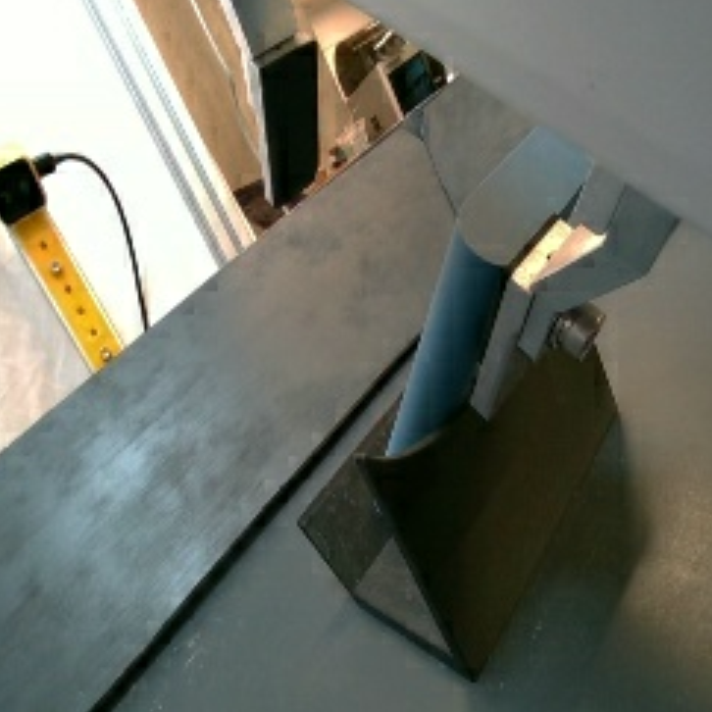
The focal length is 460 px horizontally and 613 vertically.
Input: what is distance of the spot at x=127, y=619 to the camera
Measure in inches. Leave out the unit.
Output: 12.4
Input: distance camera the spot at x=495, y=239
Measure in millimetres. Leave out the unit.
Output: 110
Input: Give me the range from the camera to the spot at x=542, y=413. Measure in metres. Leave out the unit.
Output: 0.186
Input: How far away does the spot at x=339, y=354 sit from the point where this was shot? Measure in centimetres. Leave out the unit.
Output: 43.0
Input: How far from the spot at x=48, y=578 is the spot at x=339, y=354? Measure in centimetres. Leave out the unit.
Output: 26.3
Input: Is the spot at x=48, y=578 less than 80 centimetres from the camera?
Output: Yes.
